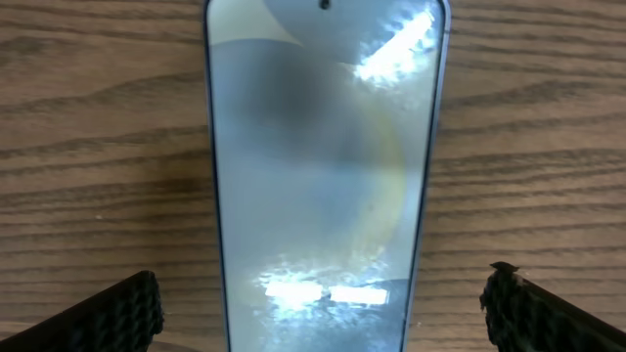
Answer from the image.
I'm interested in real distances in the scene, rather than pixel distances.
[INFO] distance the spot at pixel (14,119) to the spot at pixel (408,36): 0.140 meters
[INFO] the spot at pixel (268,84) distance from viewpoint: 0.103 meters
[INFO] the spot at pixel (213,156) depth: 0.117 meters
